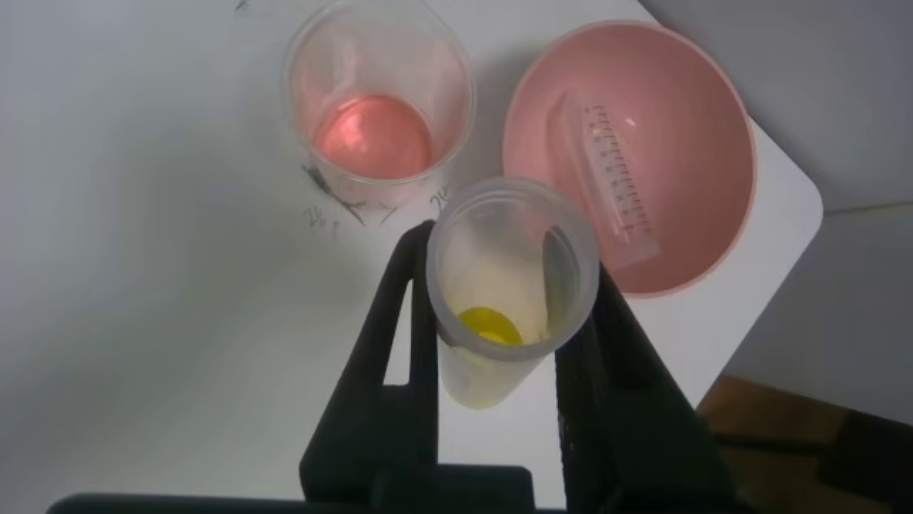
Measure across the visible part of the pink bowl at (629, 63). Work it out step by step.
Physical span ~ 14.7 cm
Edges: (544, 53), (734, 243)
Span in the image = sqrt((734 - 544)**2 + (243 - 53)**2) = 269 px
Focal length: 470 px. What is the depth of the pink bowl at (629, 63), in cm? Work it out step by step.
Distance = focal length * physical span / span in the image = 470 * 14.7 / 269 = 25.7 cm
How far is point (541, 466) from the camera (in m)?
0.309
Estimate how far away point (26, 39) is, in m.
0.257
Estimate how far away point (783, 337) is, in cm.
61.3
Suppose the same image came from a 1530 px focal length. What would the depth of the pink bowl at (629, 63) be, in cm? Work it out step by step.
Distance = focal length * physical span / span in the image = 1530 * 14.7 / 269 = 83.6 cm
